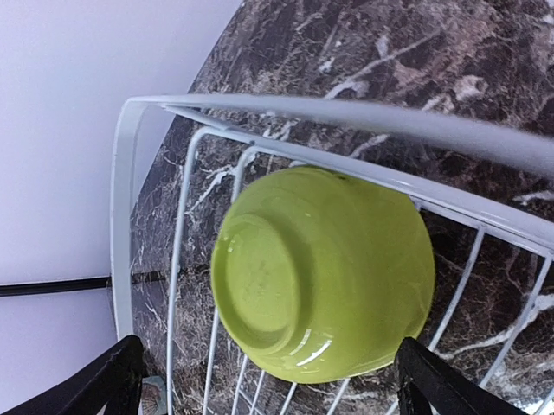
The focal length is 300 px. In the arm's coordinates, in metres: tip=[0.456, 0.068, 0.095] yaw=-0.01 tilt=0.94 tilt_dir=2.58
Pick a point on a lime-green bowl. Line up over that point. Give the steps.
Lime-green bowl: pixel (324, 265)
Where the gripper would land: (287, 351)
Error right in the image ≈ 0.011 m
Error up in the image ≈ 0.033 m
Image right, in the arm's axes = (cos(yaw), sin(yaw)) = (cos(-0.01), sin(-0.01)) = (1.000, -0.010)
Image up, in the arm's axes = (-sin(yaw), cos(yaw)) = (0.010, 1.000)
Move = error right × image right + error up × image up = 0.011 × (1.000, -0.010) + 0.033 × (0.010, 1.000) = (0.011, 0.033) m
Target = tip + move = (0.456, 0.068) + (0.011, 0.033) = (0.467, 0.101) m
Length of the move = √(0.011² + 0.033²) = 0.035 m
Lined up before the move (within 0.02 m)? 0.035 ≥ 0.02, so no
